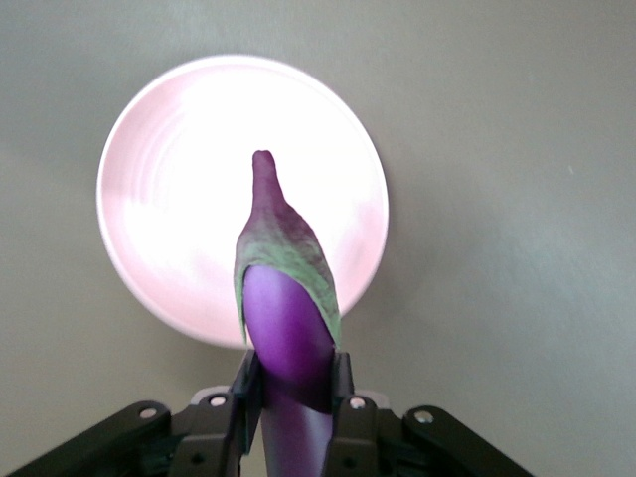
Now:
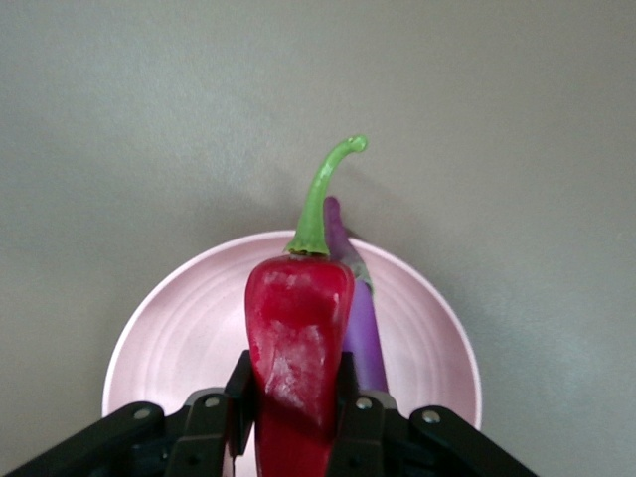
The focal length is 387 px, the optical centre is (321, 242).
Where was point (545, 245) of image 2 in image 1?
[462, 86]
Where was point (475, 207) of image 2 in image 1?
[399, 48]
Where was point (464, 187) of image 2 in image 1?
[389, 29]
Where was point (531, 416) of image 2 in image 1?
[445, 239]
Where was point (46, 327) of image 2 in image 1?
[54, 150]
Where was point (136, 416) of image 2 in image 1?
on the gripper
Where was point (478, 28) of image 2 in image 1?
out of view
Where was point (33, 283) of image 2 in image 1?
[40, 113]
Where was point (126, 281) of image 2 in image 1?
[111, 112]
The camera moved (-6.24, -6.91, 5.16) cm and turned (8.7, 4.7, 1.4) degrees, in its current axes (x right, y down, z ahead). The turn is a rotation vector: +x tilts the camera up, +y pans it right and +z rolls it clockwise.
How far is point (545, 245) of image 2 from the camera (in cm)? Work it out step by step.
Match in image 1: (462, 86)
Lens distortion: small
Corrected for the turn = (462, 86) rotated by (-8.7, -4.7, -1.4) degrees = (418, 151)
Parallax in x = 418 - 545 = -127 px
Pixels from centre = 418 - 321 = 97 px
Depth = (focal length · move right - pixels from centre · move ahead) / parallax = (387 · (-6.24) - 97 · 5.16) / (-127) = (-2414.88 - 500.52) / (-127) = -2915.4 / (-127) = 23.0 cm
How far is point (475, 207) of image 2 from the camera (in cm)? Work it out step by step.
Match in image 1: (399, 48)
Lens distortion: small
Corrected for the turn = (399, 48) rotated by (-8.7, -4.7, -1.4) degrees = (359, 117)
Parallax in x = 359 - 475 = -116 px
Pixels from centre = 359 - 321 = 38 px
Depth = (focal length · move right - pixels from centre · move ahead) / parallax = (387 · (-6.24) - 38 · 5.16) / (-116) = (-2414.88 - 196.08) / (-116) = -2610.96 / (-116) = 22.5 cm
